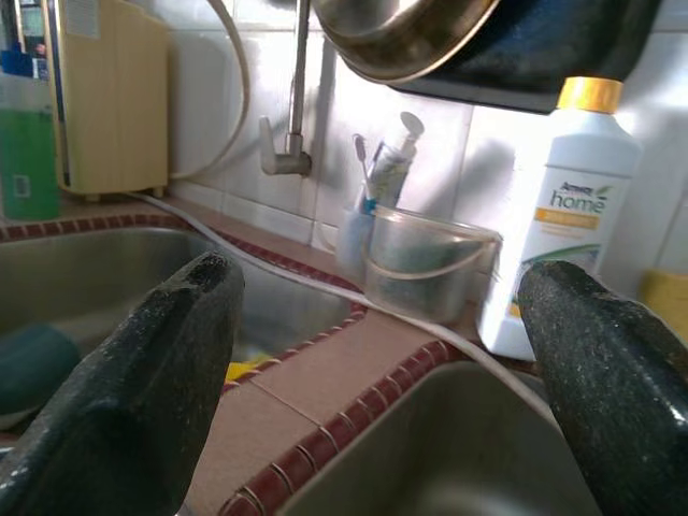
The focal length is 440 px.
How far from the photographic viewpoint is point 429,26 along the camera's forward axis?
15.29 inches

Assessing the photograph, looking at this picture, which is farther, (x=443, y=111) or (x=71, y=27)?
(x=71, y=27)

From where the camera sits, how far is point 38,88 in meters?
0.525

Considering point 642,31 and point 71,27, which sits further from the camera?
point 71,27

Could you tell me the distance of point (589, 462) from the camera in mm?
73

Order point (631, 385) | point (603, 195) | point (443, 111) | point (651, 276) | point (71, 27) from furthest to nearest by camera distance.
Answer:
point (71, 27) → point (443, 111) → point (651, 276) → point (603, 195) → point (631, 385)

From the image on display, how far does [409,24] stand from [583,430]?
0.397 meters

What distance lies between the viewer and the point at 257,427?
25.7cm

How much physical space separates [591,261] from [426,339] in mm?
149

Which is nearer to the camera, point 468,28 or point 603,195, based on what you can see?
point 603,195

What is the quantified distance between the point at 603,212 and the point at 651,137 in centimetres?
10.4

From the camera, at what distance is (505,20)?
36.8 centimetres

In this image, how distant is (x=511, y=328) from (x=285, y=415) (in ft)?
0.671

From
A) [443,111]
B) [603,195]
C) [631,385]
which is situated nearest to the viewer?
[631,385]

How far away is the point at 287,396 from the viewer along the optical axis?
289 millimetres

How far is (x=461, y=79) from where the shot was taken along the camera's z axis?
1.370 feet

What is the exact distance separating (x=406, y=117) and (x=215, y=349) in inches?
14.77

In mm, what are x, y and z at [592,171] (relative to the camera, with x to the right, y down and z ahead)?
(184, -61, 319)

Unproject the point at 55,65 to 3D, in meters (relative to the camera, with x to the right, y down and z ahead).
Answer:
(-0.390, -0.254, 0.581)

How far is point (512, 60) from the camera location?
14.90 inches

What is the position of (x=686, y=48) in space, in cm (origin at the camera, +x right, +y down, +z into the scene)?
(27.6, -16.5, 34.9)

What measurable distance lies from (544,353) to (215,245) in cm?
55.3

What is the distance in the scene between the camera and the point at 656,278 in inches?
14.12
